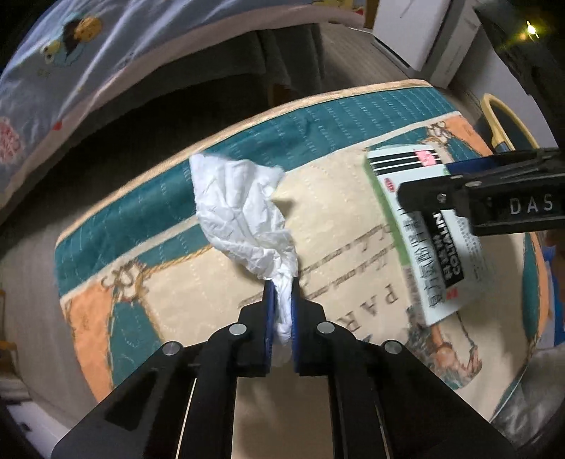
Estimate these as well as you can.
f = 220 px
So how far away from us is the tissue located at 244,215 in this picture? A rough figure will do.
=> 0.11m
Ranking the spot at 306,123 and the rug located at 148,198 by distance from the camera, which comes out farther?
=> The spot at 306,123
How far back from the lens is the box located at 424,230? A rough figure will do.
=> 0.12m
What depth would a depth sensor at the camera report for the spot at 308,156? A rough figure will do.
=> 0.16m
